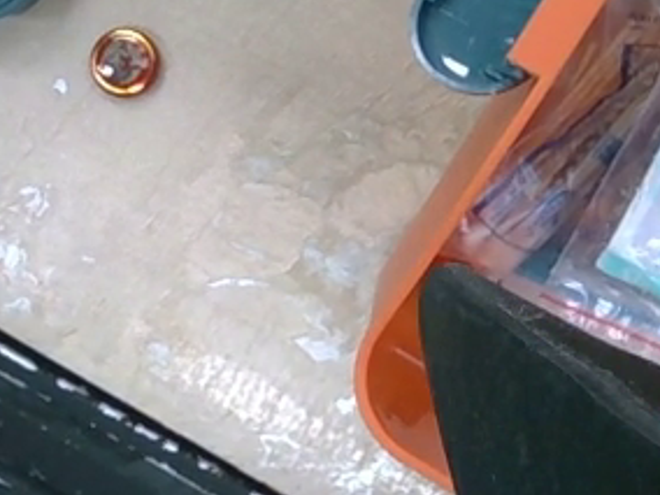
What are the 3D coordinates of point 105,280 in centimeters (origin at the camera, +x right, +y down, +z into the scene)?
(-8.7, 1.3, 38.2)

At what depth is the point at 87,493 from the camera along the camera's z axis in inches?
15.25

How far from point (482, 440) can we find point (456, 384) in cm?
1.1

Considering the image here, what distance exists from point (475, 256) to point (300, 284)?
74mm

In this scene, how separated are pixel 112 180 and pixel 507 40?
0.174 metres

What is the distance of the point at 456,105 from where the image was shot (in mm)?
369

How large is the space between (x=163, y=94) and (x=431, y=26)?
0.140 m

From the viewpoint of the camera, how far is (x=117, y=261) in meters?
0.381

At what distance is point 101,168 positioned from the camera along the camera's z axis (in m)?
0.377

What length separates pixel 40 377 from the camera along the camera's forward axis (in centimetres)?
38.5

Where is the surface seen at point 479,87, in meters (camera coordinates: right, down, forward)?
(0.035, -0.040, 0.258)

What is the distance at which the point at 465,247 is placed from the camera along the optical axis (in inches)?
12.94

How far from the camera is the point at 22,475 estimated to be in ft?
1.271

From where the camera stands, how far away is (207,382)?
0.384 m

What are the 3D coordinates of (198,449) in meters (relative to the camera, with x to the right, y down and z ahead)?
(-0.051, 0.077, 0.388)

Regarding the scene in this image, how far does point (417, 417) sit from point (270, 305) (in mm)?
119

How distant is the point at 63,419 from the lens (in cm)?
38.6

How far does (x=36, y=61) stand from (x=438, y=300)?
271 millimetres
